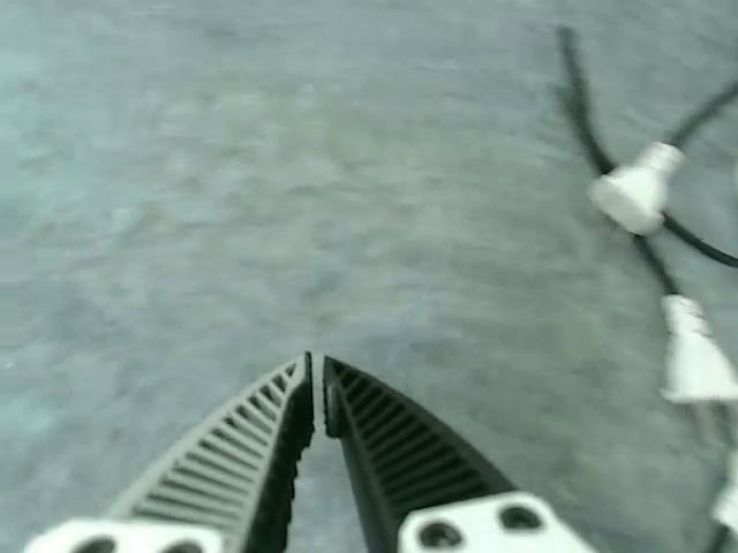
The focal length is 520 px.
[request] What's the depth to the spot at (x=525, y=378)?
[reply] 19.1cm
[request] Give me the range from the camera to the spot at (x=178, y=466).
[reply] 8.8cm
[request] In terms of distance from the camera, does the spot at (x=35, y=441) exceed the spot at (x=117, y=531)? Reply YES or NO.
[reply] YES
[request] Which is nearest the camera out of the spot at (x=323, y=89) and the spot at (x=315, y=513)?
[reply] The spot at (x=315, y=513)
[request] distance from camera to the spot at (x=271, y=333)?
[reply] 18.9cm
